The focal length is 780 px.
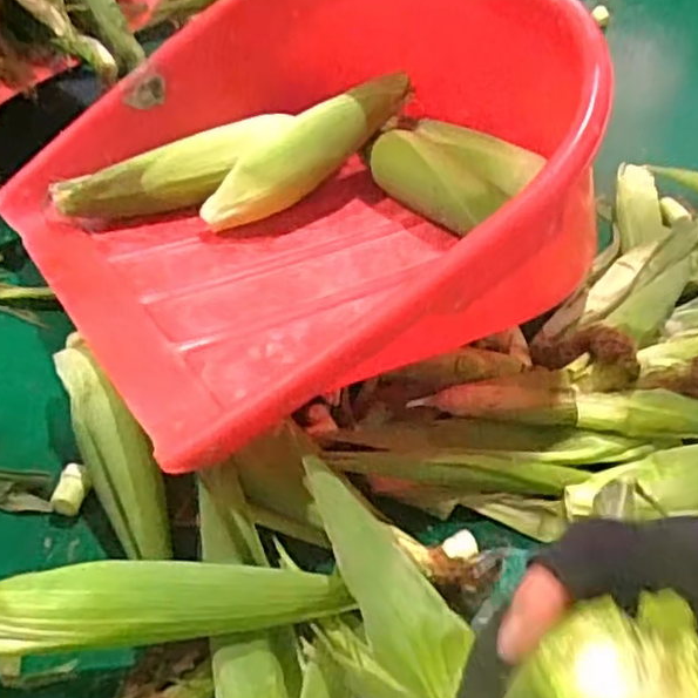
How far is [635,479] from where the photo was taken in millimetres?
525

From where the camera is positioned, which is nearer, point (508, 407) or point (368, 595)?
point (368, 595)

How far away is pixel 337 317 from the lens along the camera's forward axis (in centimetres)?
63.3

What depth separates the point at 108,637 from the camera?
0.450m

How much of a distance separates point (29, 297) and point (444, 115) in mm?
458

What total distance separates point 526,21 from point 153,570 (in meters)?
0.542

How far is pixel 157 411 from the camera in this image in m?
0.539

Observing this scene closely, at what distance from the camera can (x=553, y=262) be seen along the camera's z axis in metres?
0.621

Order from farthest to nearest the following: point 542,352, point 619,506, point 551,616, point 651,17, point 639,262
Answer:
point 651,17 > point 639,262 > point 542,352 > point 619,506 > point 551,616

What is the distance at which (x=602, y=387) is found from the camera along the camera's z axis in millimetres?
592

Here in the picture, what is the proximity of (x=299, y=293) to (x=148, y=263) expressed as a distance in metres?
0.137

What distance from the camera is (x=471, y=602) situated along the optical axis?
1.760 ft

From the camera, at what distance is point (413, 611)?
44.7 cm

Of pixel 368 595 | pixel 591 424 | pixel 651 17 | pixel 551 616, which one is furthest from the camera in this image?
pixel 651 17

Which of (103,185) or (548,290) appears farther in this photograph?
(103,185)

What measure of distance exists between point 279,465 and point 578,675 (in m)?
0.370

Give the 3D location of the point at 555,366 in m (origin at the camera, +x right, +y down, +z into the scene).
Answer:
(0.166, 0.014, 0.622)

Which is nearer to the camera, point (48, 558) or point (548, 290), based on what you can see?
point (48, 558)

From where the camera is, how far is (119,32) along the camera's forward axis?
85.2 cm

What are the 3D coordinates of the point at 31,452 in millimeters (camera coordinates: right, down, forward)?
(-237, 76, 609)

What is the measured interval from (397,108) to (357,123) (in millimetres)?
49

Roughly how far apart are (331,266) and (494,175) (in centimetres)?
18.1

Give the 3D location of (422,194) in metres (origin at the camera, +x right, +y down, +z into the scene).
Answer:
(0.072, -0.150, 0.747)
